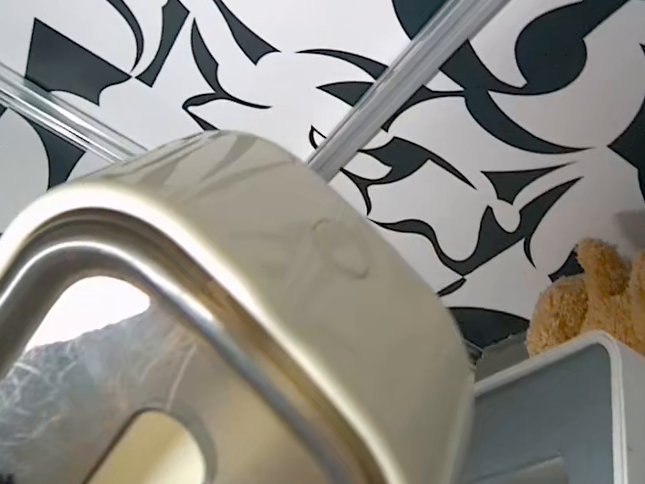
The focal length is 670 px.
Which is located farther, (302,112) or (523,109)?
(302,112)

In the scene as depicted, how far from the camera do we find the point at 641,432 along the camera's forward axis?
0.913ft

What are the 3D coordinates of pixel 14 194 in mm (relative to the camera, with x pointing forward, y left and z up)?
(918, 409, 65)

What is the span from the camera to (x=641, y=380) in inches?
11.47

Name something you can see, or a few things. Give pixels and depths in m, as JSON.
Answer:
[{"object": "brown teddy bear", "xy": [633, 303], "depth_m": 0.640}]

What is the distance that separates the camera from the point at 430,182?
0.85 meters

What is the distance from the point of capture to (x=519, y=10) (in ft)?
1.99

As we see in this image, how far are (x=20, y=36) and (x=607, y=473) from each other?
85.1cm

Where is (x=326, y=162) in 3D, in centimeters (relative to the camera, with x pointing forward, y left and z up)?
(85.2, -0.5, 9.8)

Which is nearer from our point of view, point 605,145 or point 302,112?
point 605,145

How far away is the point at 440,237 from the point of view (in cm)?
93.9

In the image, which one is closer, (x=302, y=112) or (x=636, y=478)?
(x=636, y=478)

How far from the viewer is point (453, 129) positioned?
763 millimetres

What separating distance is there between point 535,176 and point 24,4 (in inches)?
25.72

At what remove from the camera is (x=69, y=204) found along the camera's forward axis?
127 millimetres

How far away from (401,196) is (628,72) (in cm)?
34.7

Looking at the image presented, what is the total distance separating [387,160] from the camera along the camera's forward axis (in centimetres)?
84.4

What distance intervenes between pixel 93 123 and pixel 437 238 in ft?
1.68
